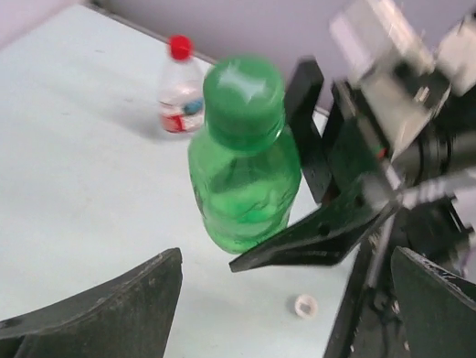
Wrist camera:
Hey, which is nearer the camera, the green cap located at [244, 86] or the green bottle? the green cap
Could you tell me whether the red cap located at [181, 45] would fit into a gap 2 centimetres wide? no
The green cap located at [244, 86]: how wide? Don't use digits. three centimetres
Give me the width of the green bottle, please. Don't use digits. five centimetres
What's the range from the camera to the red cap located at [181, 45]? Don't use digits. forty-seven centimetres
